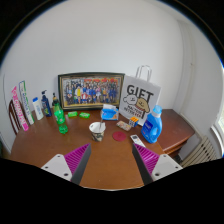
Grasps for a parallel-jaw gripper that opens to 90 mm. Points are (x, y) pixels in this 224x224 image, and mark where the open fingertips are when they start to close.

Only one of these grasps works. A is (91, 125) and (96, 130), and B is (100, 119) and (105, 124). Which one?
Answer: A

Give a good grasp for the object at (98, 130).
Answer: [[89, 134], [104, 134]]

